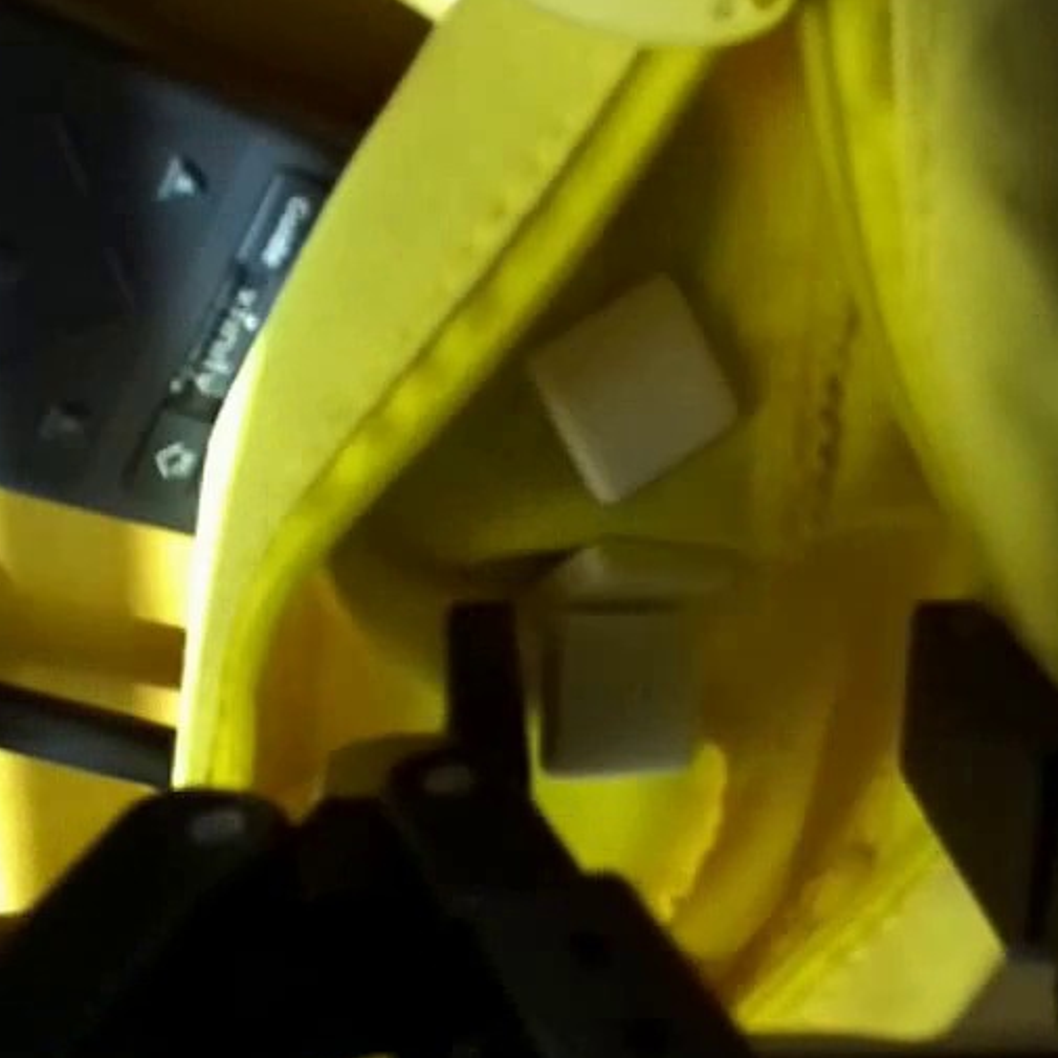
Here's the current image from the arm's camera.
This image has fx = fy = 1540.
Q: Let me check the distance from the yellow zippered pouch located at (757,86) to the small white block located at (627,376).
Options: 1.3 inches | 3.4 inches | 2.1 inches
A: 1.3 inches
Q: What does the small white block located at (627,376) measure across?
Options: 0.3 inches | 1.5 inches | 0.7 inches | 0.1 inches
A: 0.7 inches
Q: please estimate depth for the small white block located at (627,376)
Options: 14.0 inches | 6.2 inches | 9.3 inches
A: 6.2 inches
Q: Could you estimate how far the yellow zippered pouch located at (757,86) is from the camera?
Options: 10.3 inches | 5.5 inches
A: 5.5 inches
